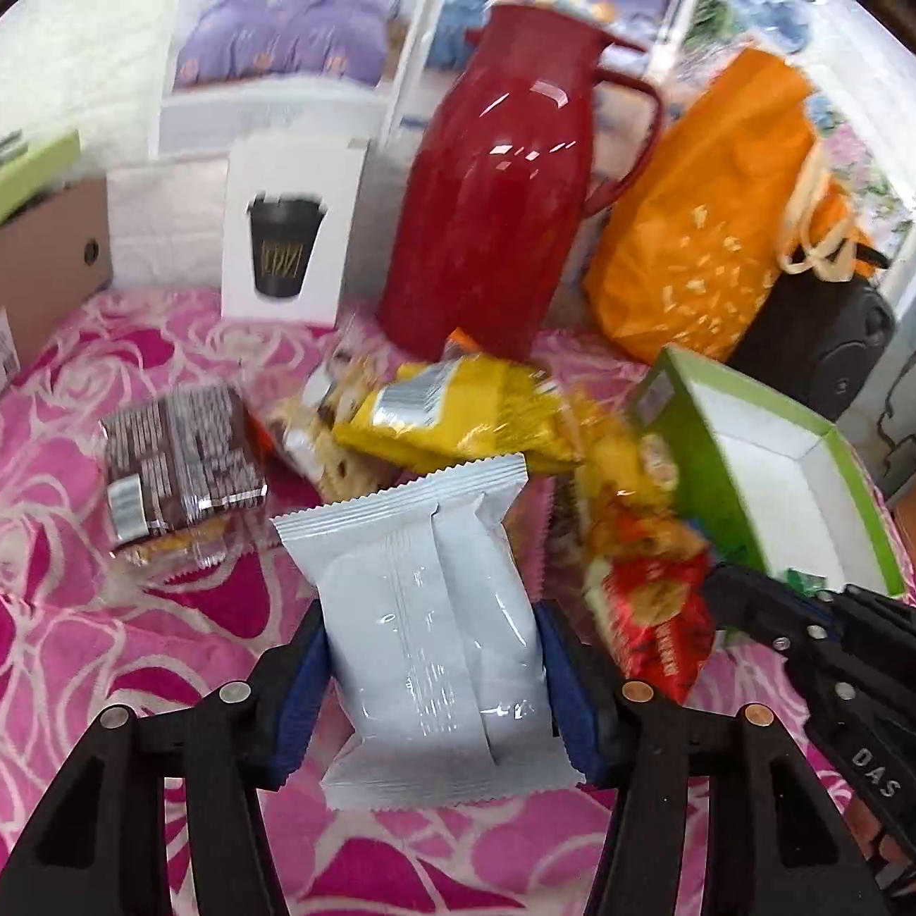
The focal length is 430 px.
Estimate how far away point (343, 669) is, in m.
0.103
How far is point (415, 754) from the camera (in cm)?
9.7
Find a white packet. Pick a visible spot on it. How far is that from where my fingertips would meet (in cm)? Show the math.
Where the fingertips would meet: pixel (435, 607), depth: about 13.1 cm
White packet: pixel (428, 607), depth: about 10.1 cm
Ahead = object depth - fingertip depth = 10.1 - 13.1 = -3.0 cm
Right of the fingertips: about -0.2 cm
Down from the fingertips: about -0.8 cm
Distance = sqrt(ahead^2 + right^2 + down^2) = sqrt((-3.0)^2 + (-0.2)^2 + (-0.8)^2) = 3.1 cm
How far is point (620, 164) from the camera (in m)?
0.282
